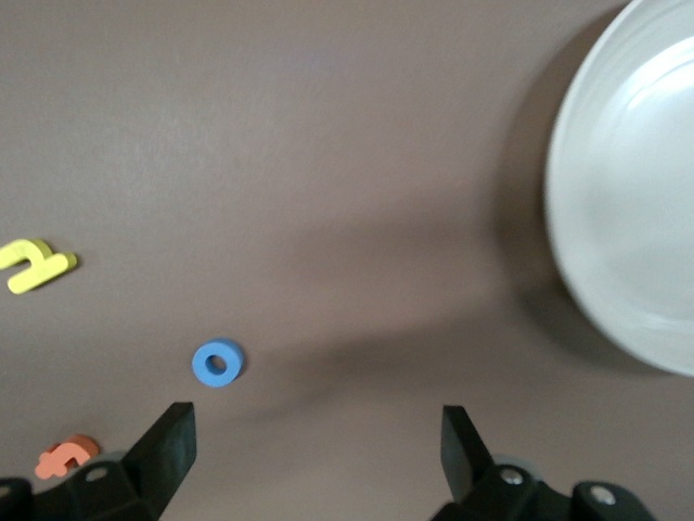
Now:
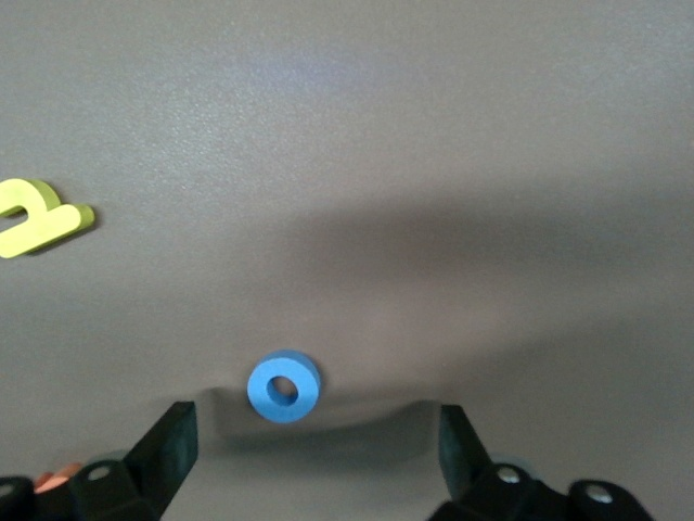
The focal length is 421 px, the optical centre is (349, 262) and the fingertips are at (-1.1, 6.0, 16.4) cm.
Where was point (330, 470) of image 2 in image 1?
[255, 417]
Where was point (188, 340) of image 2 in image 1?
[147, 338]
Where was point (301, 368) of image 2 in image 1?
[228, 349]
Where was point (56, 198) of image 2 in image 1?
[49, 250]
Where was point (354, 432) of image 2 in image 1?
[269, 389]
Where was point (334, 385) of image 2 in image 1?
[254, 359]
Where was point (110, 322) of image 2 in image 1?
[91, 332]
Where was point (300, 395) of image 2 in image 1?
[228, 367]
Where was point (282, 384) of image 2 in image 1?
[215, 360]
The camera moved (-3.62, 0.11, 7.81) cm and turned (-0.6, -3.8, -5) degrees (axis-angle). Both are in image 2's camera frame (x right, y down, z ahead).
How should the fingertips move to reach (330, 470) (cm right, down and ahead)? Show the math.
Match in image 1: (255, 417)
Lens distortion: small
With the camera's turn undone = (255, 417) rotated by (0.6, 3.8, 5) degrees = (272, 403)
Parallax in y = 403 - 470 = -67 px
Pixels from centre = 403 - 262 = 141 px
Depth = (focal length × move down - pixels from centre × move ahead) / parallax = (421 × 0.11 - 141 × 7.81) / (-67) = (46.31 - 1101.21) / (-67) = -1054.9 / (-67) = 15.7 cm
Right of the camera = (x - centre x) × depth / focal length = (330 - 349) × 15.7 / 421 = -0.7 cm
Down from the camera = (y - centre y) × depth / focal length = (470 - 262) × 15.7 / 421 = 7.8 cm
Offset = (right, down, depth) - fingertips = (-0.7, 7.8, 15.7) - (-1.1, 6.0, 16.4) = (0.4, 1.8, -0.7) cm
Between the fingers? maybe
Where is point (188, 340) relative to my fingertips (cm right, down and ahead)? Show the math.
Match in image 1: (147, 338)
Lens distortion: small
With the camera's turn undone = (147, 338) rotated by (0.6, 3.8, 5) degrees = (175, 315)
Parallax in y = 315 - 340 = -25 px
Pixels from centre = 315 - 262 = 53 px
Depth = (focal length × move down - pixels from centre × move ahead) / parallax = (421 × 0.11 - 53 × 7.81) / (-25) = (46.31 - 413.93) / (-25) = -367.62 / (-25) = 14.7 cm
Right of the camera = (x - centre x) × depth / focal length = (188 - 349) × 14.7 / 421 = -5.6 cm
Down from the camera = (y - centre y) × depth / focal length = (340 - 262) × 14.7 / 421 = 2.7 cm
Offset = (right, down, depth) - fingertips = (-5.6, 2.7, 14.7) - (-1.1, 6.0, 16.4) = (-4.5, -3.3, -1.7) cm
Between the fingers? no
